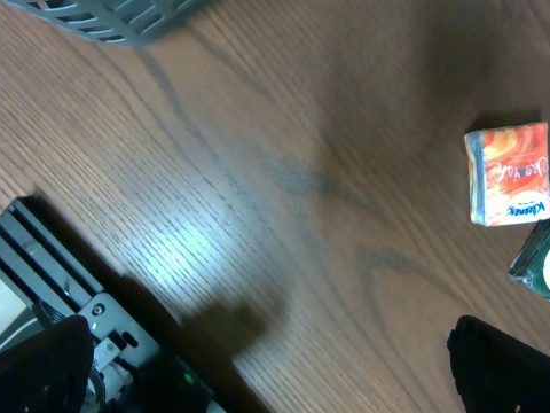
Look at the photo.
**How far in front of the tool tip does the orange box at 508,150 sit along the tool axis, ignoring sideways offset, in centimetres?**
19.0 cm

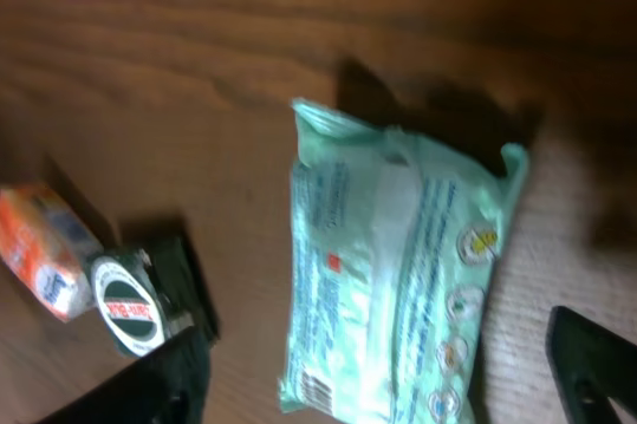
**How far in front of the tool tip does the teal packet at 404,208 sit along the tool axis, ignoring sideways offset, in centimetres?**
2.0 cm

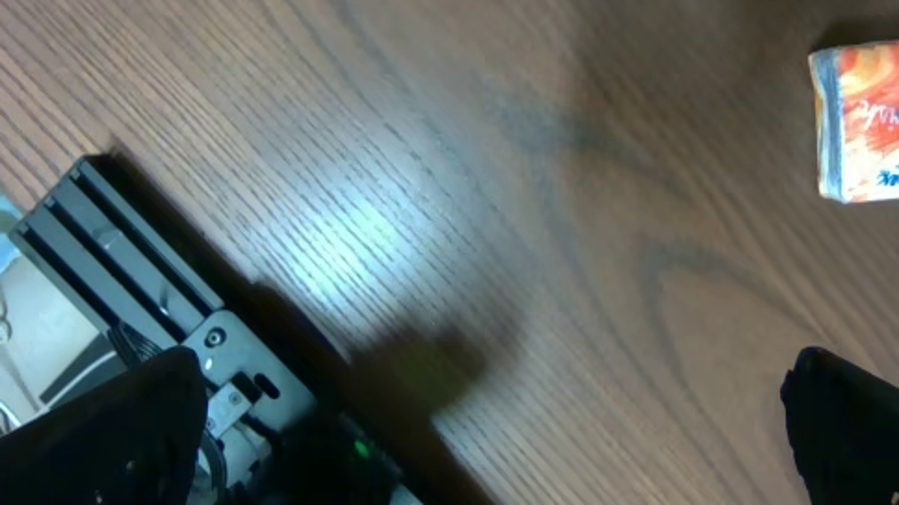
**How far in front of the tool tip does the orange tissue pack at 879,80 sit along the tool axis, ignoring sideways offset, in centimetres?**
19.1 cm

